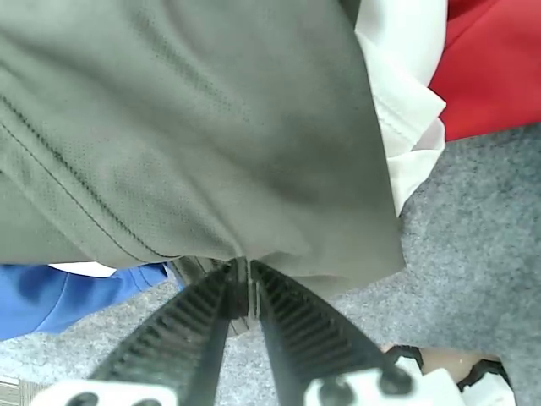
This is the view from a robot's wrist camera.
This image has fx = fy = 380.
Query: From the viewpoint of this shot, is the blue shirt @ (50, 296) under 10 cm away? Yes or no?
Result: no
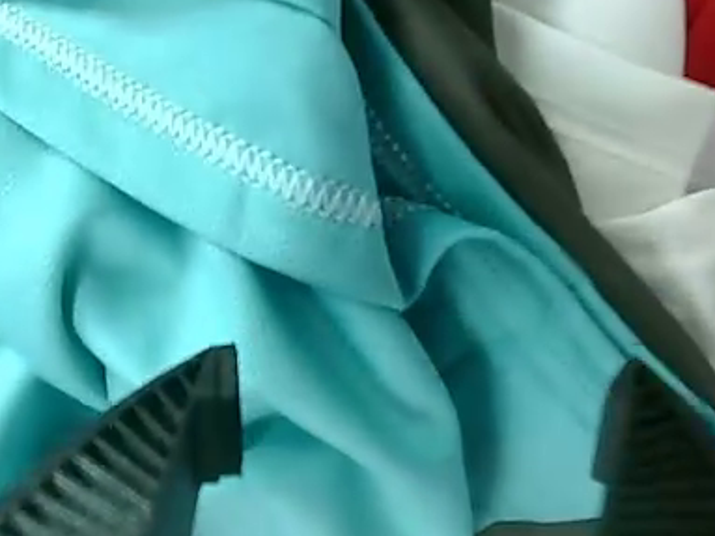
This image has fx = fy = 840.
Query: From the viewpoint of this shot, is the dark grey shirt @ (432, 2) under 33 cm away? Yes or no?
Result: yes
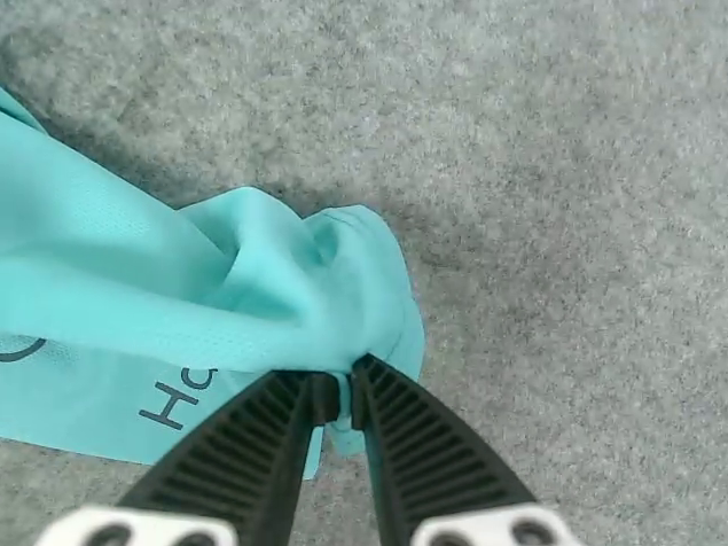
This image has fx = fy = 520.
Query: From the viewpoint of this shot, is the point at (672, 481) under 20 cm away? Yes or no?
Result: no
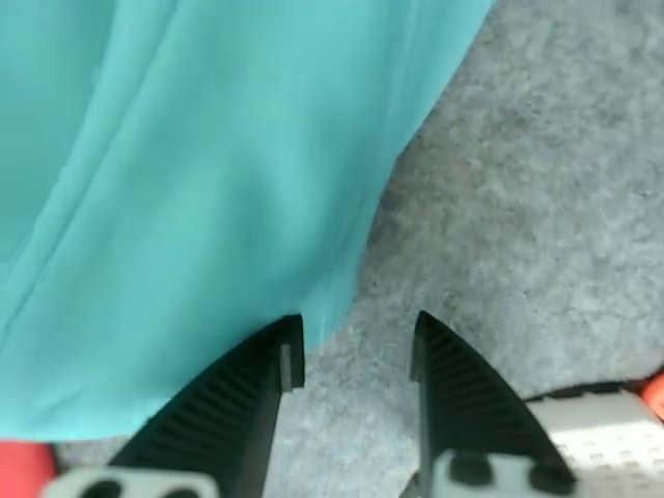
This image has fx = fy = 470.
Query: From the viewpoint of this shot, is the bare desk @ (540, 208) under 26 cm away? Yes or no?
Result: yes
